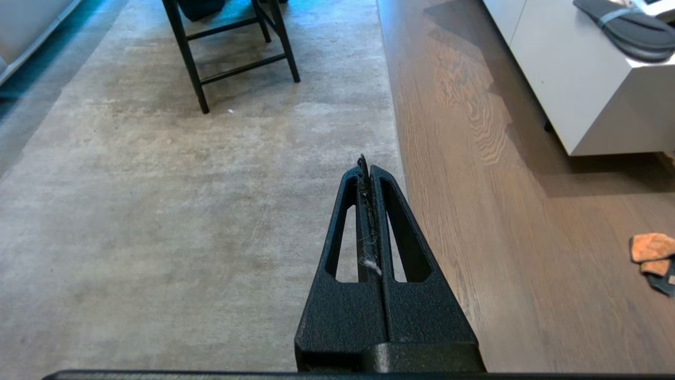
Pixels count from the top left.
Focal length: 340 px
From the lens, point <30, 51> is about 151.1 cm away.
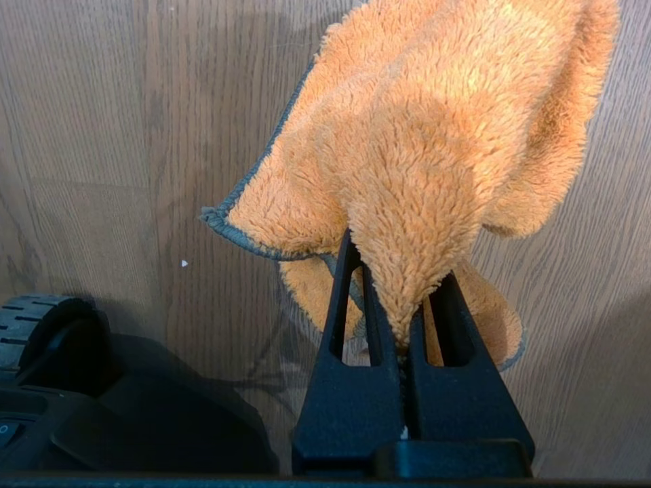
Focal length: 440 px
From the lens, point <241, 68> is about 40.6 cm away.
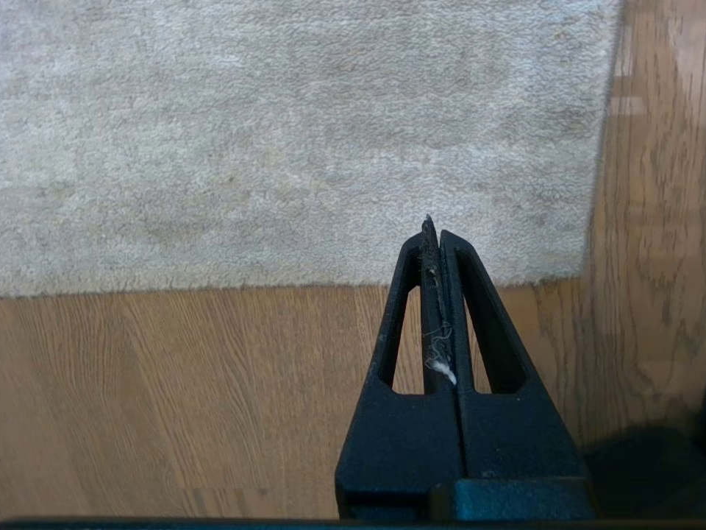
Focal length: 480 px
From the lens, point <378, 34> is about 39.9 cm away.
